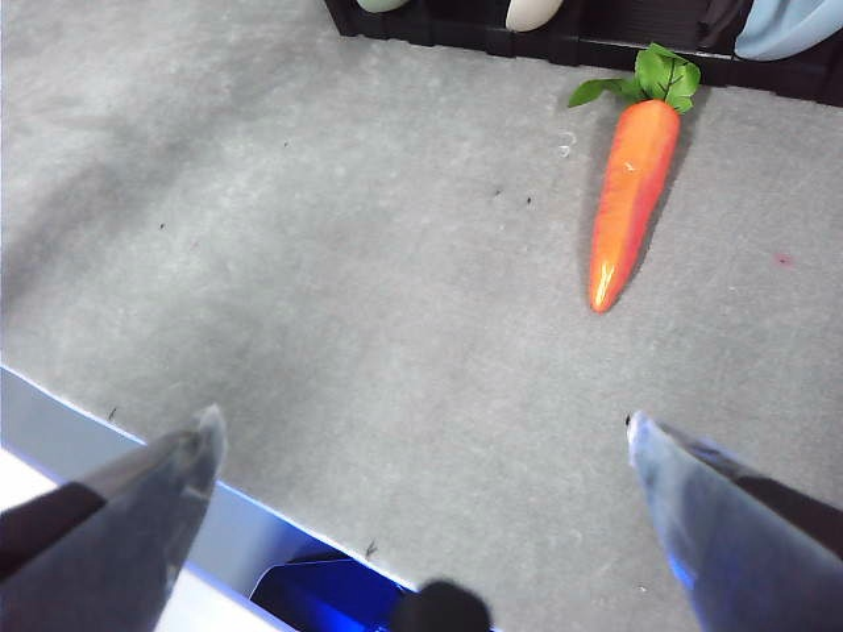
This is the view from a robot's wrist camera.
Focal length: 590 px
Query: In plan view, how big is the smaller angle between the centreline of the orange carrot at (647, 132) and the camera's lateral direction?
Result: 66°.
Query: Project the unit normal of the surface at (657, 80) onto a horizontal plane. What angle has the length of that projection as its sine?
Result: 28°.
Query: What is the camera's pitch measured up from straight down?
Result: 30°.
